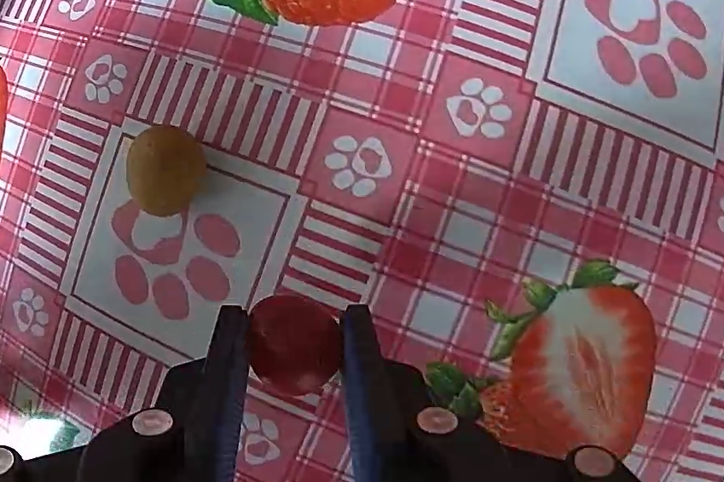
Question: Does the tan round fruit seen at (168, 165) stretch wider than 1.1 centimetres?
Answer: Yes

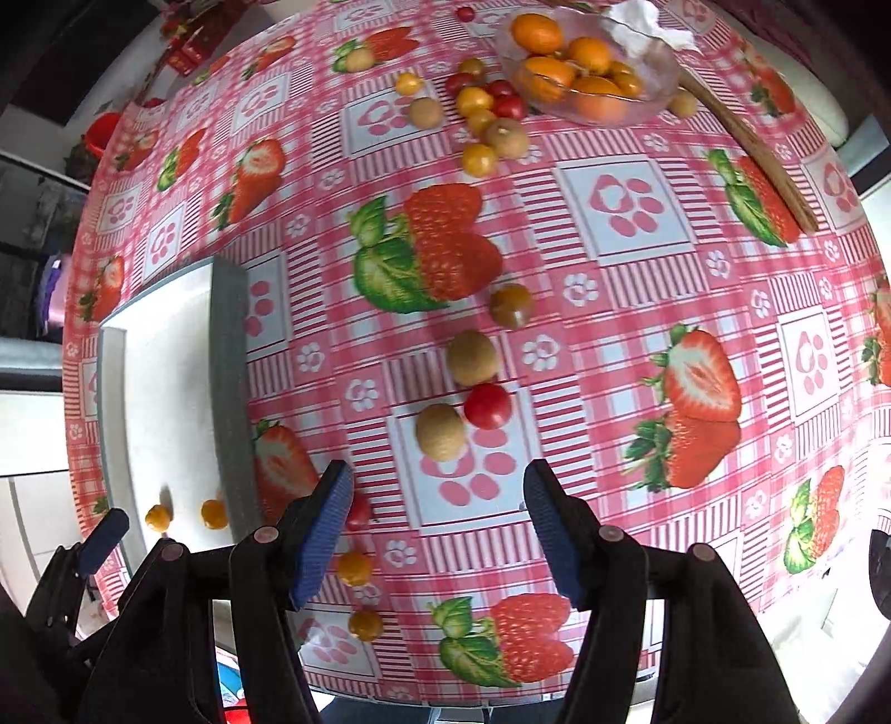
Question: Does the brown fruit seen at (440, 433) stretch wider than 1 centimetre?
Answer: Yes

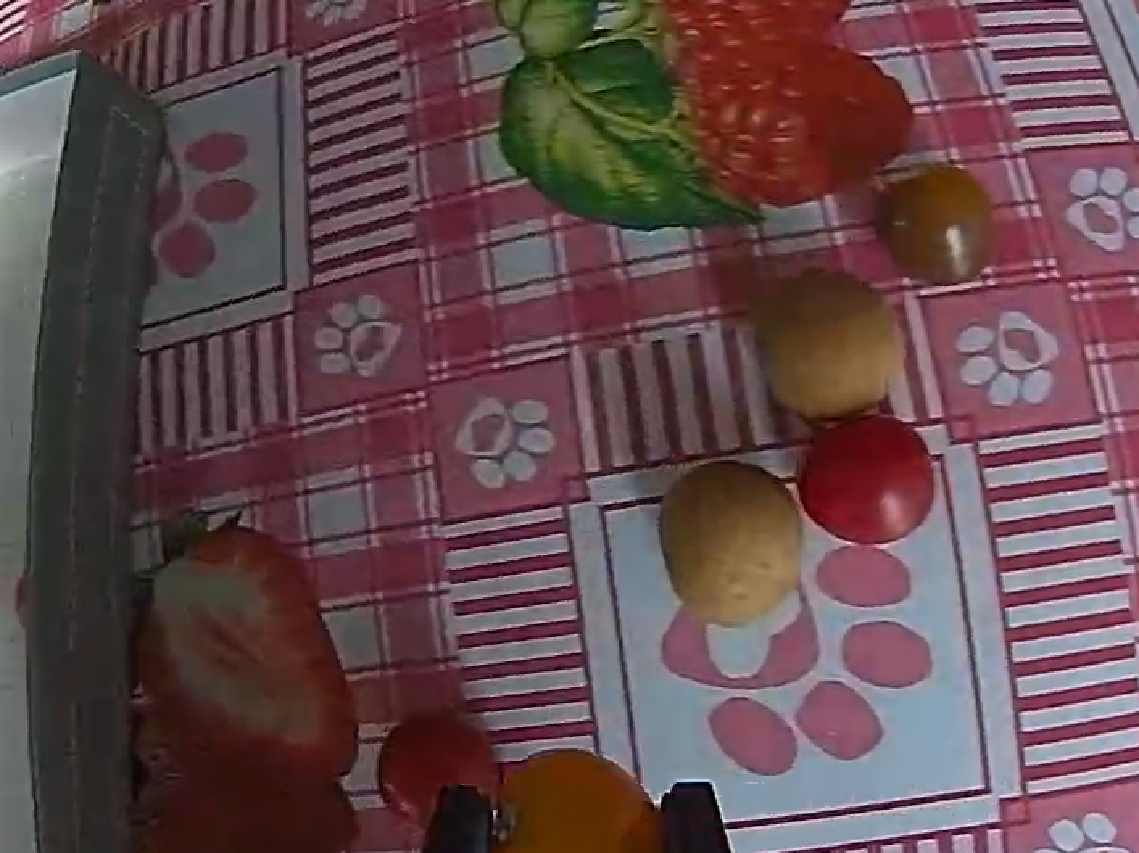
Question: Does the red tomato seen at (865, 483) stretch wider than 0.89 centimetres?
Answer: Yes

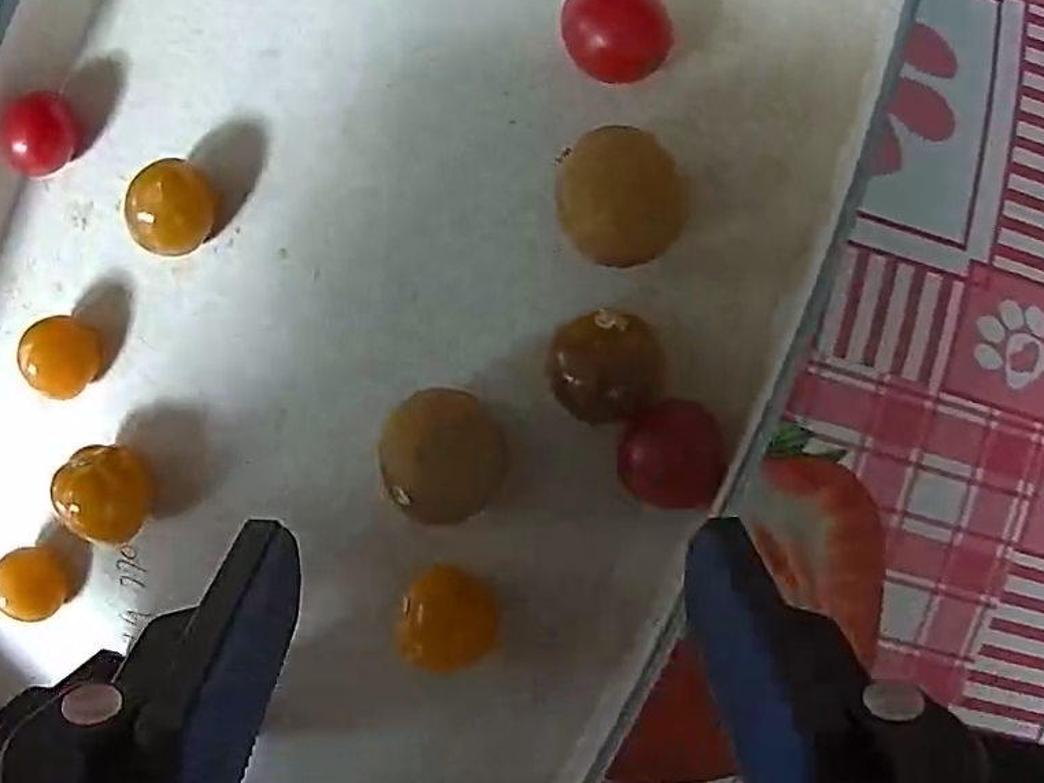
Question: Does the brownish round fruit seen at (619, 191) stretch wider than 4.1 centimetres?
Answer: No

